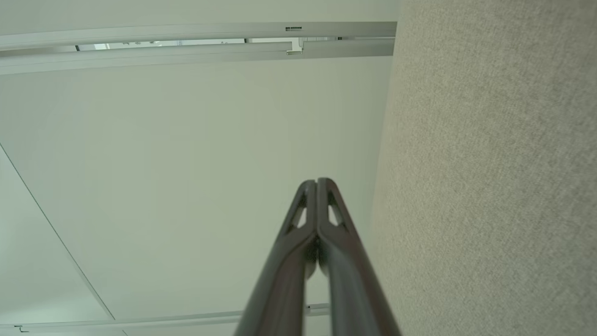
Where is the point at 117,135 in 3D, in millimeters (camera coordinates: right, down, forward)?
(-449, -81, 747)

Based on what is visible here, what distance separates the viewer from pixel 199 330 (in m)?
1.187

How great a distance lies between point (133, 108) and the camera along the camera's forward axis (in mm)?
715

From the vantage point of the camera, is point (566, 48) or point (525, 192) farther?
point (525, 192)

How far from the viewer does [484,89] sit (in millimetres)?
187

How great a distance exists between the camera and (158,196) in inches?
33.49

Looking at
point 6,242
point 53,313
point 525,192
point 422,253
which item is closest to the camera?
point 525,192

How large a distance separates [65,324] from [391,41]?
1.474 m

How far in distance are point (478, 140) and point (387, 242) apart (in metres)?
0.255

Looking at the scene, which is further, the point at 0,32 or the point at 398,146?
the point at 0,32

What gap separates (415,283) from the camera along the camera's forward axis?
1.039ft

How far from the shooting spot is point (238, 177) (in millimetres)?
837

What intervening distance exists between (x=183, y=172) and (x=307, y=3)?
0.525m

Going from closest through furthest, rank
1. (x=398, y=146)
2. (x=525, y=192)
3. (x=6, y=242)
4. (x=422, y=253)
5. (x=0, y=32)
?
(x=525, y=192) < (x=422, y=253) < (x=398, y=146) < (x=0, y=32) < (x=6, y=242)

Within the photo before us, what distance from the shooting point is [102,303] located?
3.520 ft

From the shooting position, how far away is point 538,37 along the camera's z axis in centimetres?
14.3

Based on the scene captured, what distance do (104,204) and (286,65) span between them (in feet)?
2.104

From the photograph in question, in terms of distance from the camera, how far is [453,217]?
0.232 metres

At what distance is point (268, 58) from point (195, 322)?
3.335ft

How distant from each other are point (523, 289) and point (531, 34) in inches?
5.51

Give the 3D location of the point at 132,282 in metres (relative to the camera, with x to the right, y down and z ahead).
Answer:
(-0.560, 0.388, 1.024)

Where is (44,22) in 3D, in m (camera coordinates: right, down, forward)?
(-0.548, -0.313, 0.631)

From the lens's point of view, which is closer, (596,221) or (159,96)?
(596,221)
